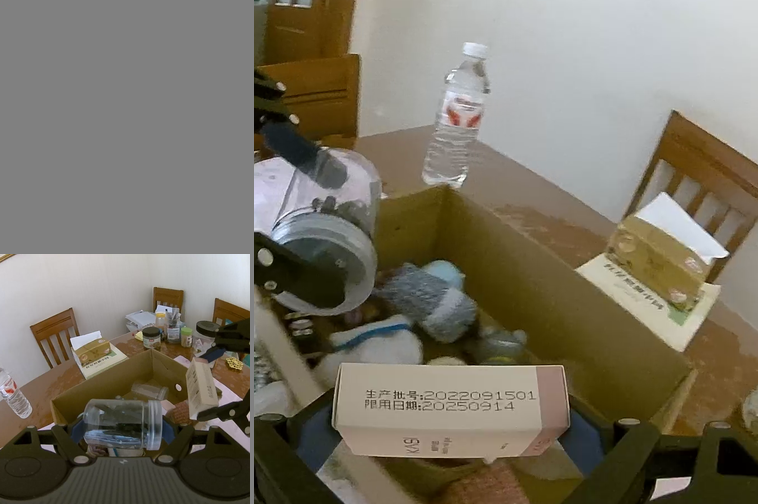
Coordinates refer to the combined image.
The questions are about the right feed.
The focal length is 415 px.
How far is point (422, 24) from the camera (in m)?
1.477
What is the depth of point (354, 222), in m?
0.182
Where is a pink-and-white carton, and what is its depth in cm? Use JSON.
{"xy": [450, 408], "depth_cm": 11.7}
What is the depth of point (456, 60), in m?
1.458
